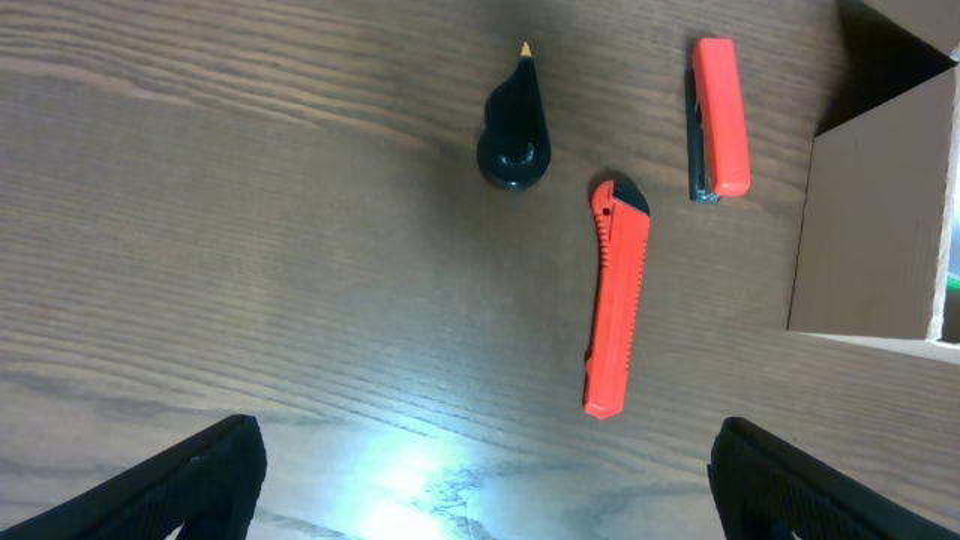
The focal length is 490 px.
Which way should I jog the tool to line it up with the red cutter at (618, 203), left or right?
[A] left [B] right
B
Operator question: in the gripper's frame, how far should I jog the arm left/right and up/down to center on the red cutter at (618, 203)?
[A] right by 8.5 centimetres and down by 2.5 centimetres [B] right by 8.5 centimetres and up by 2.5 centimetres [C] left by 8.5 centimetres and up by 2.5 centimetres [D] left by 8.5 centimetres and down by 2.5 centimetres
A
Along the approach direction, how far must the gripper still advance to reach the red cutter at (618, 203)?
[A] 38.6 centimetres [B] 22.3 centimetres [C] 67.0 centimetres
B
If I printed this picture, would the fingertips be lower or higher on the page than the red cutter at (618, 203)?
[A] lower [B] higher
A
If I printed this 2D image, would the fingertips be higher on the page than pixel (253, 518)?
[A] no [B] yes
B
